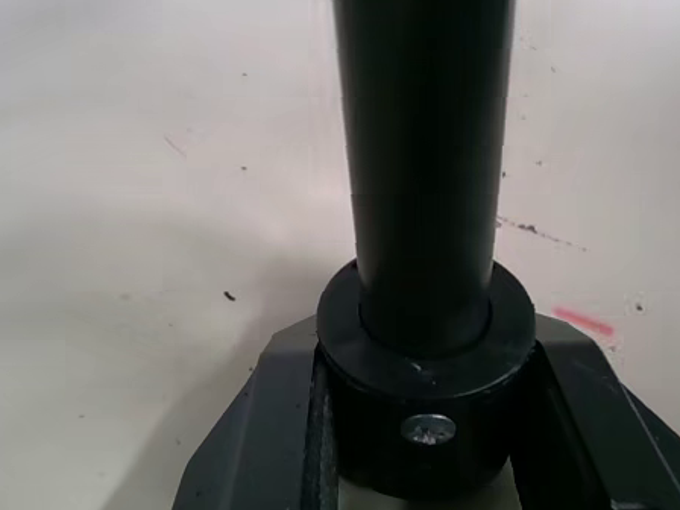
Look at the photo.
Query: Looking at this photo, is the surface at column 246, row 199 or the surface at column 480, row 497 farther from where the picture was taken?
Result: surface at column 246, row 199
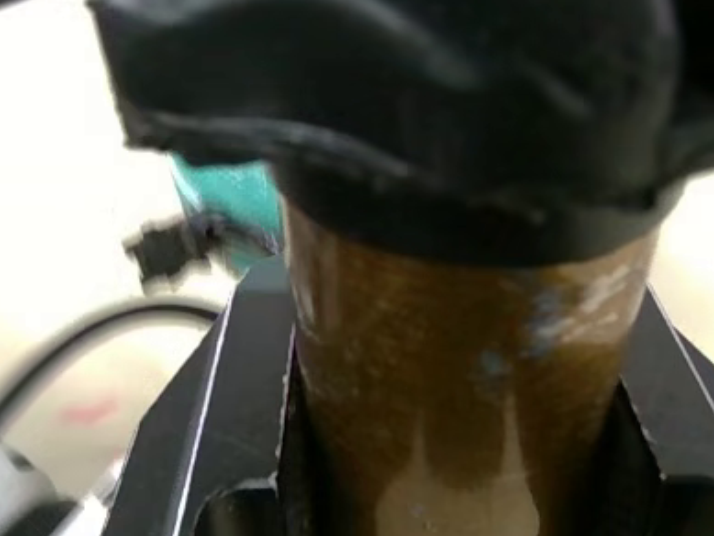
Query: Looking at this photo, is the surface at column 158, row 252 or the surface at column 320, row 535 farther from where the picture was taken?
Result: surface at column 158, row 252
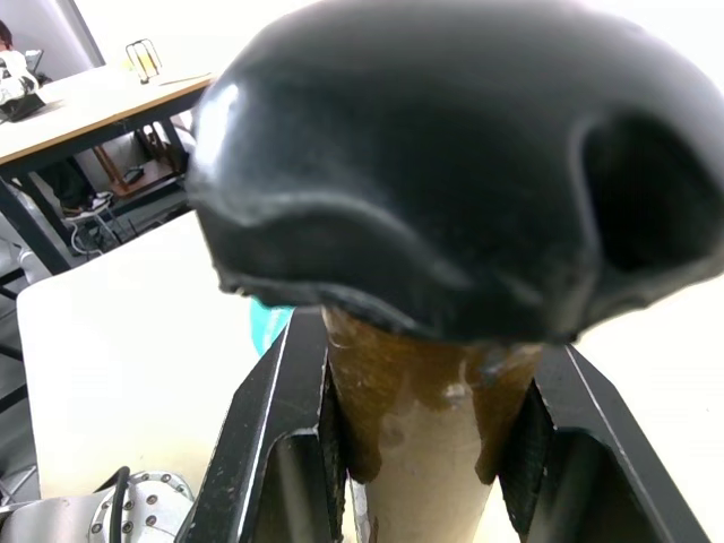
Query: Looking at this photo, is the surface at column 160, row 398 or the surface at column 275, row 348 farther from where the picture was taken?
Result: surface at column 160, row 398
